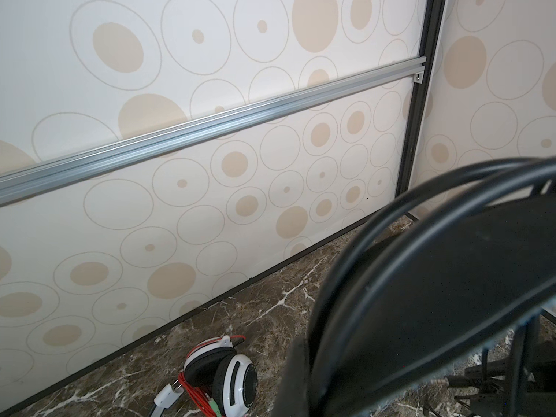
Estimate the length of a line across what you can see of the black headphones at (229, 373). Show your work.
Real size ≈ 14.1 cm
Edges: (199, 344), (254, 397)
Apparent size = √((254 − 199)² + (397 − 344)²) = 76 px
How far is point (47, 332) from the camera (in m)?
0.505
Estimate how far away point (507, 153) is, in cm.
57.9
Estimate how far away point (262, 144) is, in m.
0.551
